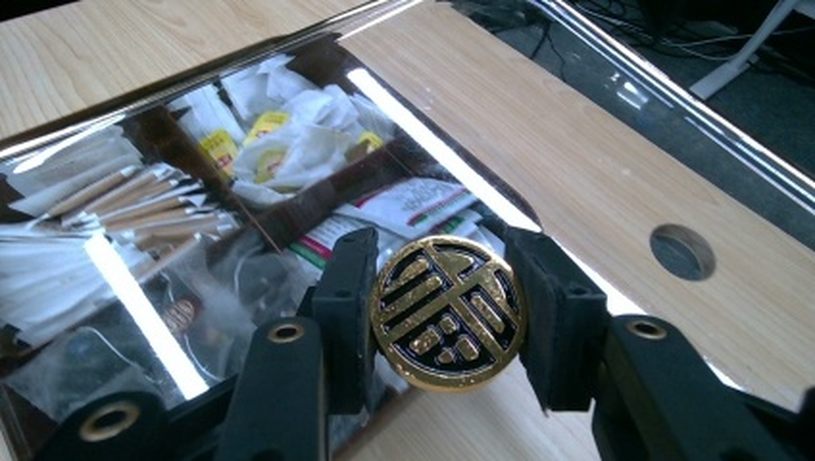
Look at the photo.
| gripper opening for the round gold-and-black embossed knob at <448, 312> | 3.2 cm |
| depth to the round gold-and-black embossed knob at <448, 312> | 8.8 cm |
